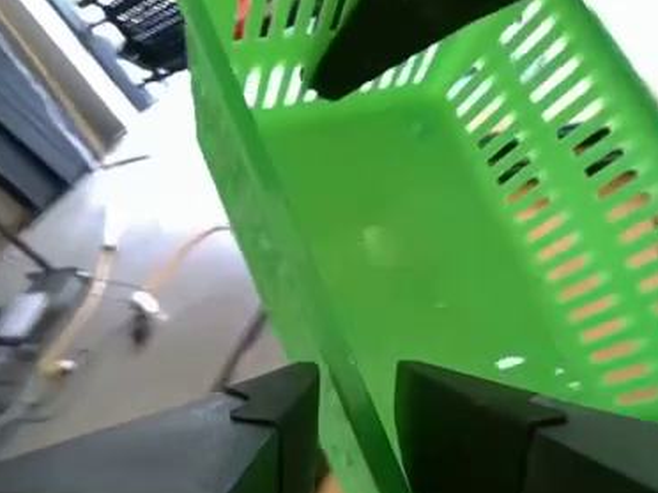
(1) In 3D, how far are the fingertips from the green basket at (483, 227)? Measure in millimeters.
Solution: Around 143 millimetres.
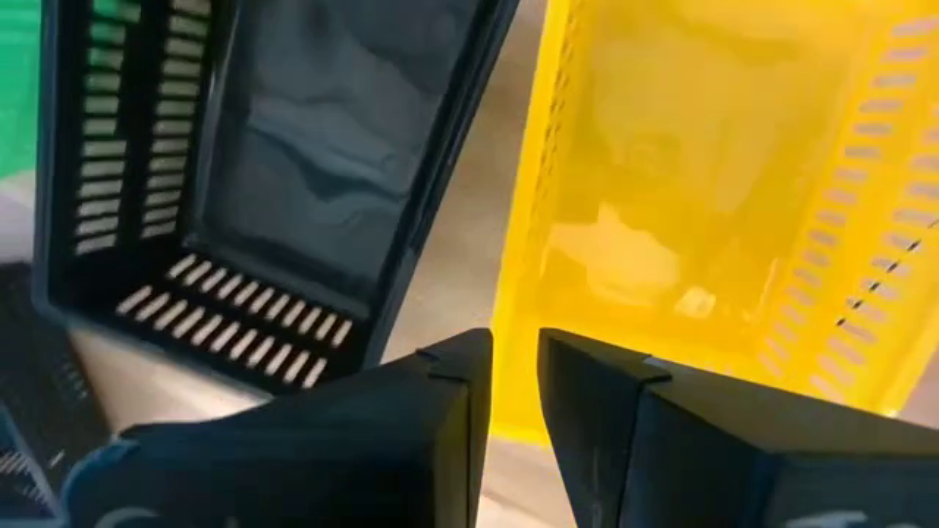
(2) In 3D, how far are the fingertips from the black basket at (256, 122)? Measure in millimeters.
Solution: Around 159 millimetres.
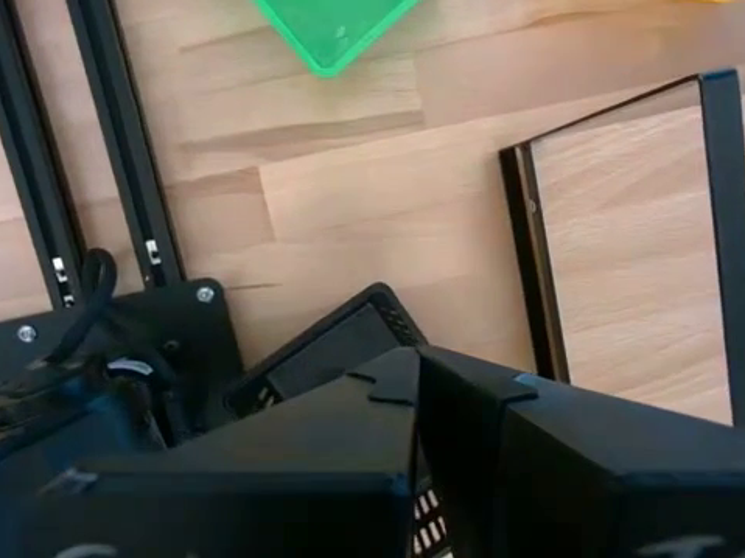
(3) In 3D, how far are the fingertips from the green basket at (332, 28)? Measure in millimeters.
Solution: Around 241 millimetres.
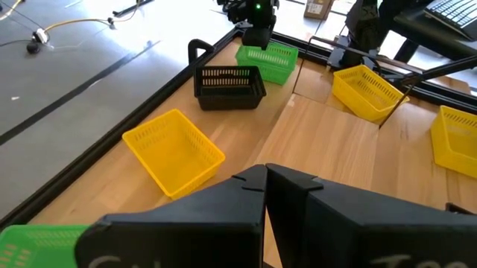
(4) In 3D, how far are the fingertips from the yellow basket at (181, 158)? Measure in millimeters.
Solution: Around 371 millimetres.
